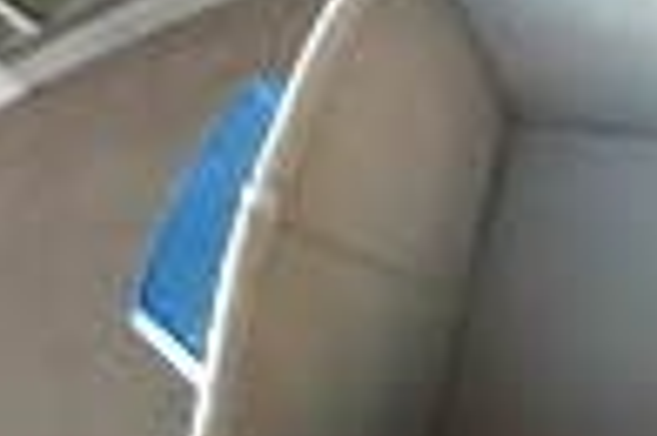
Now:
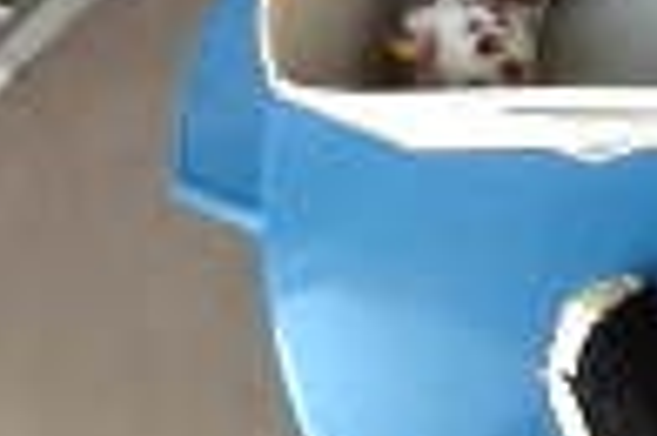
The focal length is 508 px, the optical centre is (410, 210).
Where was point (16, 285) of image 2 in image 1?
out of view
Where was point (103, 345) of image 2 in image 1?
[35, 410]
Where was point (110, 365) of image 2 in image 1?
[36, 434]
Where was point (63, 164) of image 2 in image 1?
[46, 204]
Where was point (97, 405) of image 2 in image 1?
out of view
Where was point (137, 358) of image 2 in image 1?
out of view
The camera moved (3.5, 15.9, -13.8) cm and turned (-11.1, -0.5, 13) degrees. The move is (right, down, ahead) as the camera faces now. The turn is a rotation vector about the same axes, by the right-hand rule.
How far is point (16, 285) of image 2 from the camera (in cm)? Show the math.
In image 1: out of view, so can't triangulate
Depth ≈ 198.8 cm
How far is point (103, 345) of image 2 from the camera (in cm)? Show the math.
In image 1: (35, 410)
Lens distortion: too large to triangulate
Depth ≈ 167.0 cm
